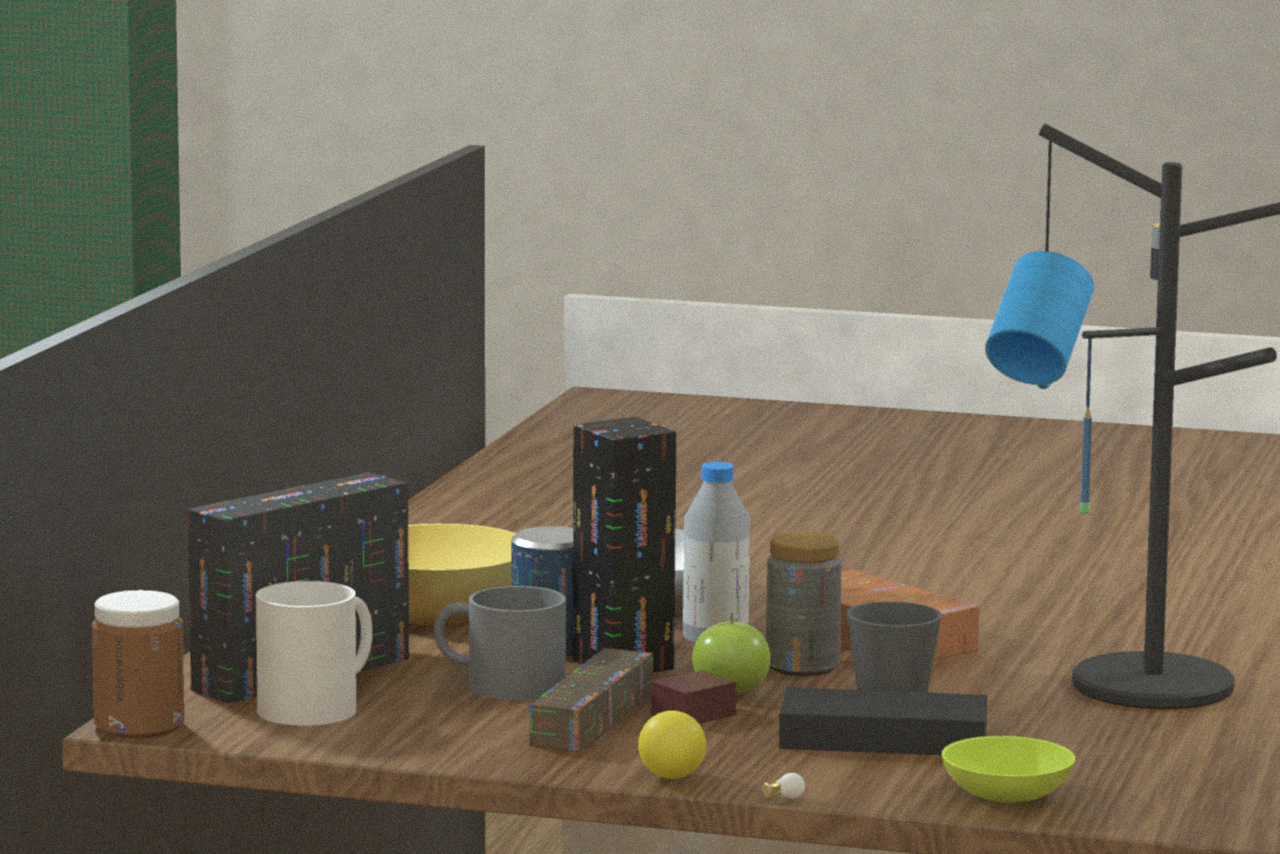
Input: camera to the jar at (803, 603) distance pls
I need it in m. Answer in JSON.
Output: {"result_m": 3.65}
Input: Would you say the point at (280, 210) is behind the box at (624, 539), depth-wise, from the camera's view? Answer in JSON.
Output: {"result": true}
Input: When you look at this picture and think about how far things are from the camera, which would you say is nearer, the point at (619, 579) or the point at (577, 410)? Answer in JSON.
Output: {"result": "point at (619, 579)"}
